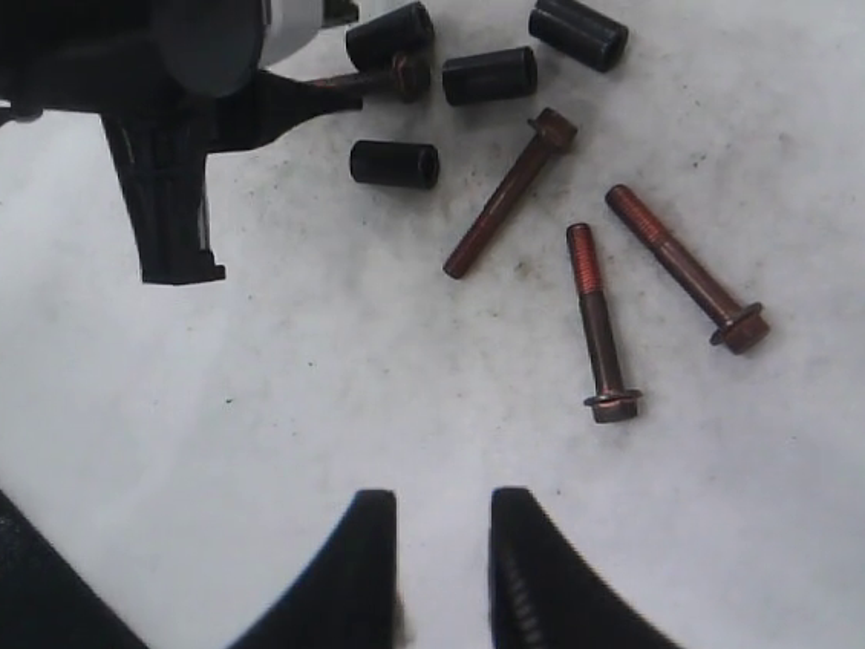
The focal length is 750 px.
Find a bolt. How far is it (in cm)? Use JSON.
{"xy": [556, 133], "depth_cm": 27.8}
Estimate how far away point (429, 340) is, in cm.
30.9
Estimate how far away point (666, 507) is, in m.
0.269
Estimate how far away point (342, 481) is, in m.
0.323
